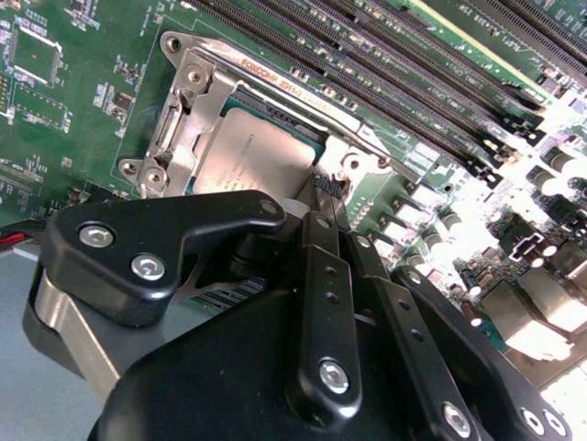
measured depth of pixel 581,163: 14.4 cm
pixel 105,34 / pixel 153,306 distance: 11.4 cm
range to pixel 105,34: 13.2 cm
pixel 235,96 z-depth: 13.7 cm
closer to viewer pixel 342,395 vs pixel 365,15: pixel 342,395
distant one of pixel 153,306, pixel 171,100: pixel 171,100
